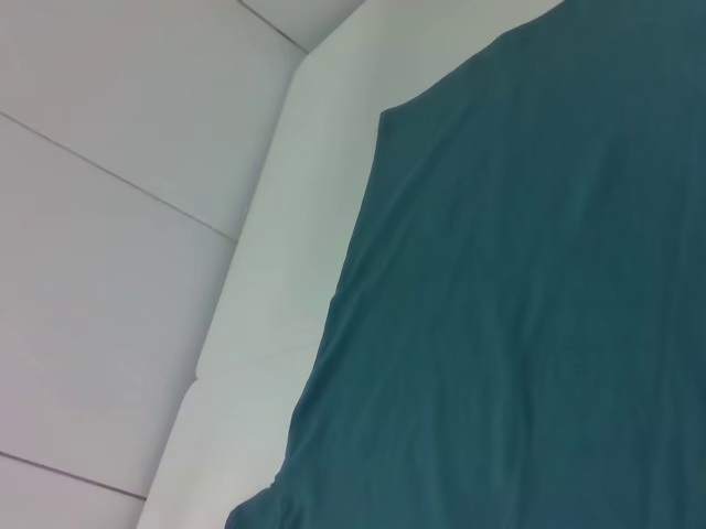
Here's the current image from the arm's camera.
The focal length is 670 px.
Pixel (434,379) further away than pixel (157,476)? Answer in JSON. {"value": false}
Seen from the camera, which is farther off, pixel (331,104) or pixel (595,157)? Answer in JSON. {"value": "pixel (331,104)"}
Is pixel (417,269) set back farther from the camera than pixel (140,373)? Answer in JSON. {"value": false}
